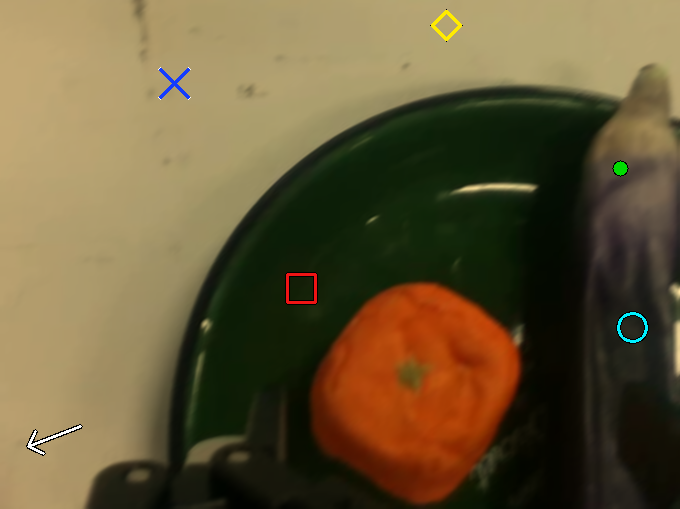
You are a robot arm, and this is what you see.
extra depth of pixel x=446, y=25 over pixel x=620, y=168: 2.7 inches
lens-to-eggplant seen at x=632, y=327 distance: 9.0 inches
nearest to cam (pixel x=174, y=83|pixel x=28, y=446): Pixel x=28, y=446
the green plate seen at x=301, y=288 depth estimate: 10.4 inches
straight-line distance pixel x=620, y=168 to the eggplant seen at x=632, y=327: 2.0 inches
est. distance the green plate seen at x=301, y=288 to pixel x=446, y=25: 5.0 inches
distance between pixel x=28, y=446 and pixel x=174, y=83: 5.7 inches
